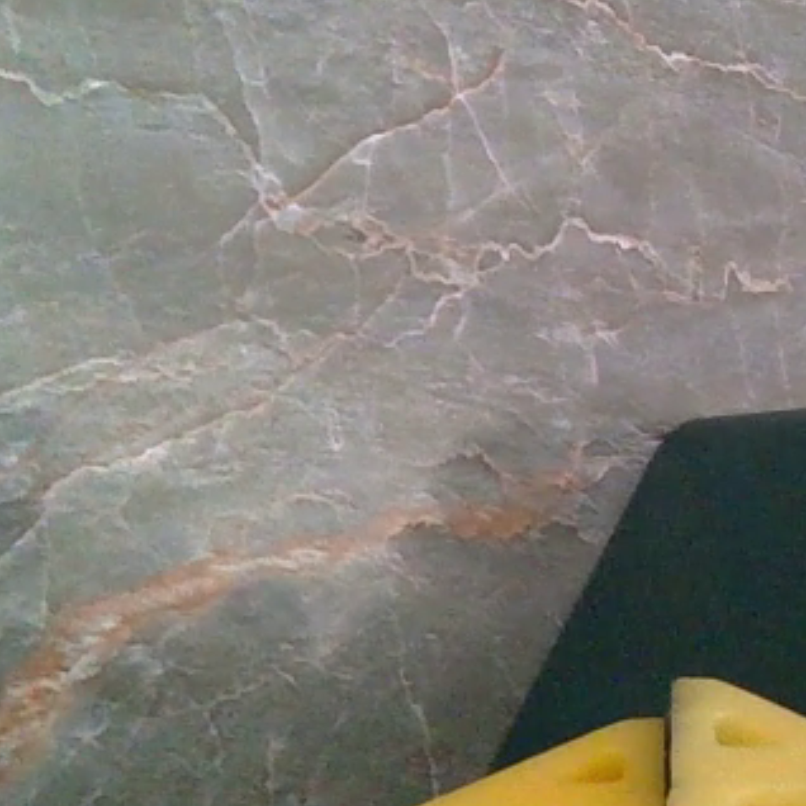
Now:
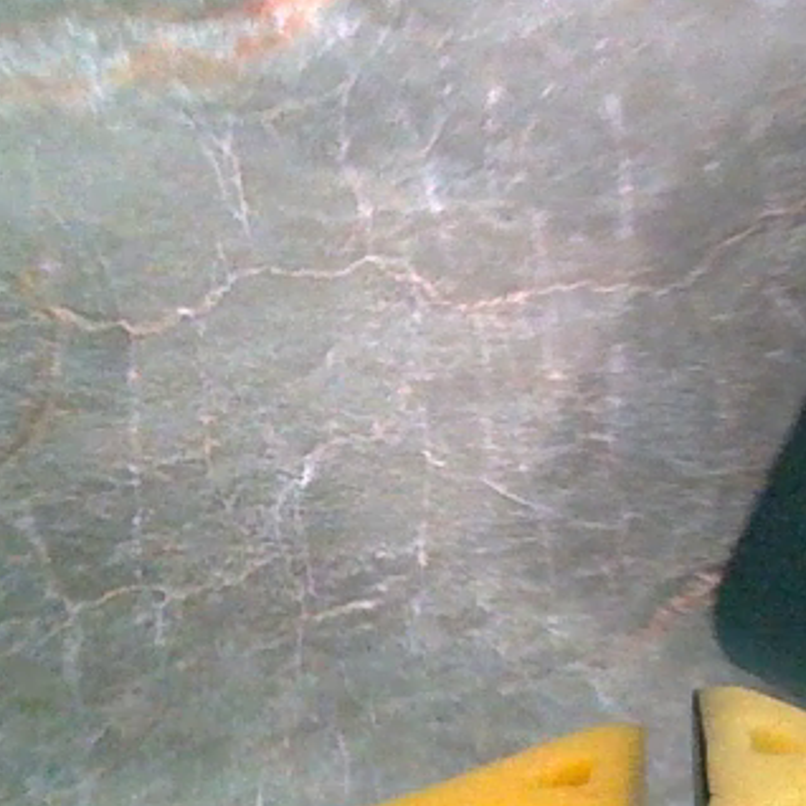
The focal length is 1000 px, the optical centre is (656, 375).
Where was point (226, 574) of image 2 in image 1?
out of view
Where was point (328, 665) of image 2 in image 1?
out of view
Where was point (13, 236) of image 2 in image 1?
out of view
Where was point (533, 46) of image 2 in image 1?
[321, 677]
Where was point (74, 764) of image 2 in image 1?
out of view
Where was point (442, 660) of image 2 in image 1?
out of view
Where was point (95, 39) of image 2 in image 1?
out of view
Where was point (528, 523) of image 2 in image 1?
out of view
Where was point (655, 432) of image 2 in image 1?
out of view
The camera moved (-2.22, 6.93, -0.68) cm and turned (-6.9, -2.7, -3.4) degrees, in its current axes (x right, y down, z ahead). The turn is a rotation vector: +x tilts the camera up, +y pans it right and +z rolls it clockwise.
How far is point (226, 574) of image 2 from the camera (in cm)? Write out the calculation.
In image 1: out of view, so can't triangulate
Depth ≈ 12.5 cm
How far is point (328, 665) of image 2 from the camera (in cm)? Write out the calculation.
In image 1: out of view, so can't triangulate
Depth ≈ 13.2 cm
